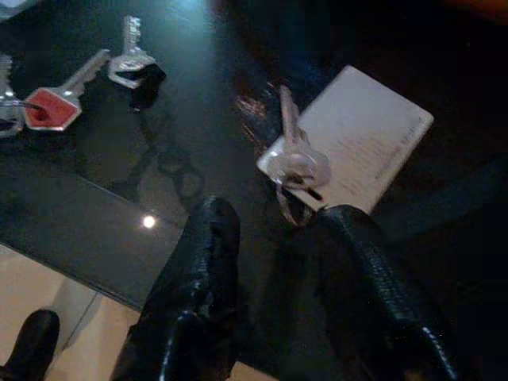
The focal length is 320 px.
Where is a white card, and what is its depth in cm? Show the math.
Pixel: (367, 128)
Opposite edges: (302, 113), (393, 176)
Apparent size = √((393 − 302)² + (176 − 113)²) = 111 px
True size ≈ 5.4 cm
Depth = focal length × true size / apparent size = 320 × 5.4 / 111 = 15.6 cm
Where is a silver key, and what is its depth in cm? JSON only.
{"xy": [135, 59], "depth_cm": 15.9}
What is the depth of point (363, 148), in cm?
15.7
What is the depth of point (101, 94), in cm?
15.3
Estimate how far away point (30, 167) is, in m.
0.14
